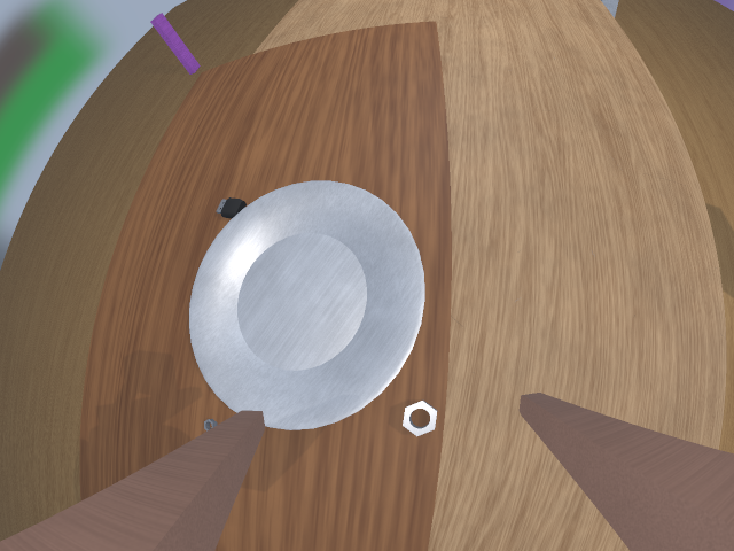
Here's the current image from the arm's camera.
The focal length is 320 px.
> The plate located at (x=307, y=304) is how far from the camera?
22.5 cm.
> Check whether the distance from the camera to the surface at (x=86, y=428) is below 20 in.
Yes.
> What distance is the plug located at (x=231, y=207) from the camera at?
26.8 cm.
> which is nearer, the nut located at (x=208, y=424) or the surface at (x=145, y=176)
The nut located at (x=208, y=424).
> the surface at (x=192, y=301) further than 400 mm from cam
No.
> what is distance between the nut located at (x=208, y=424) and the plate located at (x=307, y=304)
12.5 cm.
